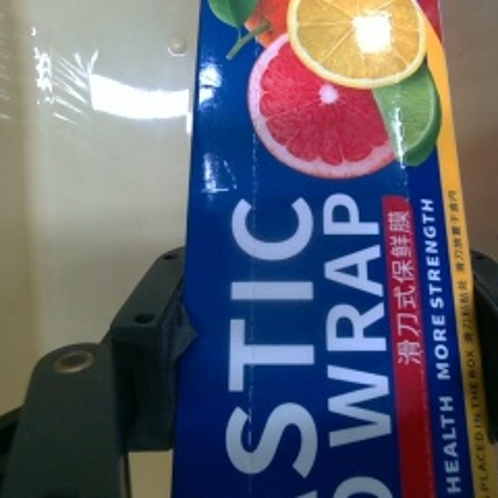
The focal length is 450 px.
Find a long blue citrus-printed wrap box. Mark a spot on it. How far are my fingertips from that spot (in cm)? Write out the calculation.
Where the fingertips would meet: pixel (312, 279), depth ≈ 11.4 cm
Long blue citrus-printed wrap box: pixel (333, 389), depth ≈ 7.8 cm
Forward = object depth − fingertip depth = 7.8 − 11.4 = -3.6 cm
Right of the fingertips ≈ 0.1 cm
Down from the fingertips ≈ 1.7 cm
Straight-line distance = √(forward² + right² + down²) = √((-3.6)² + 0.1² + 1.7²) = 4.0 cm
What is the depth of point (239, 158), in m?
0.086
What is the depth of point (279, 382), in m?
0.078
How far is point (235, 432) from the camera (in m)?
0.076
